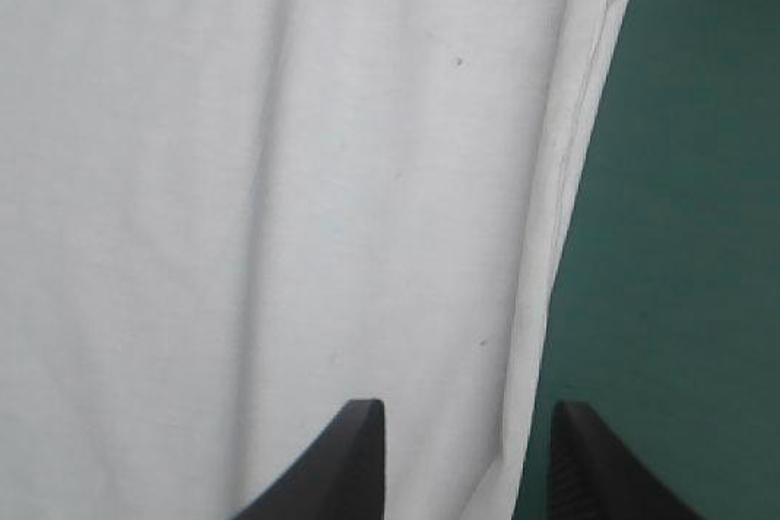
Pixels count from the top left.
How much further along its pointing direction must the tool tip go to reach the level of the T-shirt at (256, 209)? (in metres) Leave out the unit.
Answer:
0.161
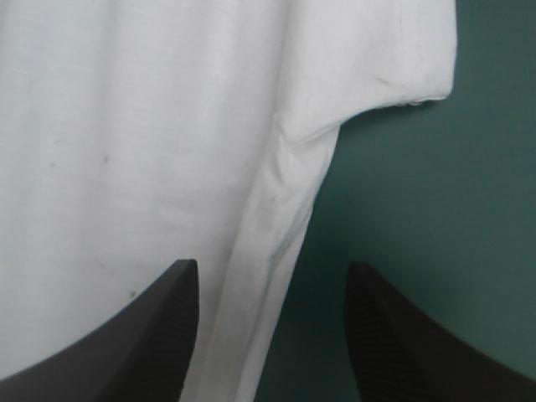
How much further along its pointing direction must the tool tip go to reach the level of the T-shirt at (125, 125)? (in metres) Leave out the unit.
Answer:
0.076
